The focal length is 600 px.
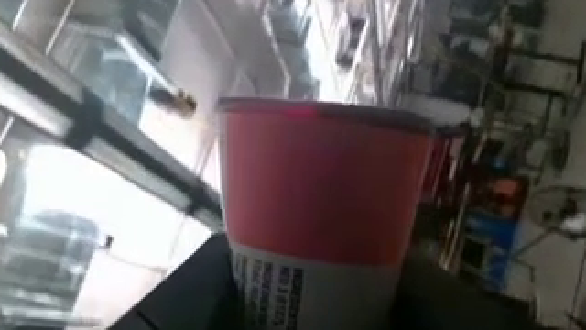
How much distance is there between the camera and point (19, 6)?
2.24 m

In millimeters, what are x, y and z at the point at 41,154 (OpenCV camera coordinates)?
(-1046, -42, 2396)

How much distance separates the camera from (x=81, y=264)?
272.7 cm

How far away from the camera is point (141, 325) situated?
0.07 meters

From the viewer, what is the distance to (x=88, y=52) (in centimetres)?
260.5

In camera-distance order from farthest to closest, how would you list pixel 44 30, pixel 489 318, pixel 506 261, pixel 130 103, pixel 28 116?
pixel 506 261
pixel 130 103
pixel 44 30
pixel 28 116
pixel 489 318

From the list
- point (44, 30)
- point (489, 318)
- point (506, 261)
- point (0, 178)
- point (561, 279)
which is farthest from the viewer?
point (506, 261)

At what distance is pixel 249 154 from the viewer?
7.8 cm

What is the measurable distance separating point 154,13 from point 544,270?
4.06 m

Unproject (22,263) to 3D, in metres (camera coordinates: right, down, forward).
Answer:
(-1.130, 0.410, 2.412)

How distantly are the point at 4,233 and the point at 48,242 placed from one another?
23.6cm

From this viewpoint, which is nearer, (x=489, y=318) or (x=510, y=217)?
(x=489, y=318)

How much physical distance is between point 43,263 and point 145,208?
697 millimetres

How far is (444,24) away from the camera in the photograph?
5.34 meters

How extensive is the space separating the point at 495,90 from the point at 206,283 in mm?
5877

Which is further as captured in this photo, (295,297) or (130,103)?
(130,103)

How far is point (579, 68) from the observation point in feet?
18.13

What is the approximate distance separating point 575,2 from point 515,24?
524 mm

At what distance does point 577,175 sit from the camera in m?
5.42

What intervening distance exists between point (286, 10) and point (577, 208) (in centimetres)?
281.4

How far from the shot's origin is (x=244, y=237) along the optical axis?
0.08m

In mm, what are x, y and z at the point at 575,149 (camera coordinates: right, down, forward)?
(2520, -142, 5497)

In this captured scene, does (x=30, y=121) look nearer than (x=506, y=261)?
Yes
